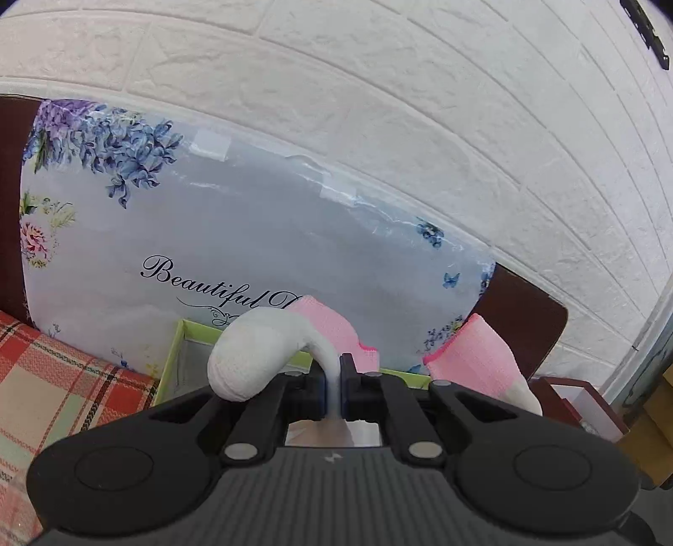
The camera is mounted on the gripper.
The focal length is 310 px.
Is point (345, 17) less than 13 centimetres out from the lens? No
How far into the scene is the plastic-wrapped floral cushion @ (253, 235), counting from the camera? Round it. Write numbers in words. Twenty-four centimetres
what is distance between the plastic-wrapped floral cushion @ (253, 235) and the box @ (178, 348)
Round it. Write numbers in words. Twelve centimetres
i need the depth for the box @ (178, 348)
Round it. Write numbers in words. Twenty-four centimetres
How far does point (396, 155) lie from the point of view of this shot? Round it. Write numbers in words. Twenty-five centimetres
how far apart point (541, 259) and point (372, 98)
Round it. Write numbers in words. Twenty-nine centimetres
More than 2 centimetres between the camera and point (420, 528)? Yes
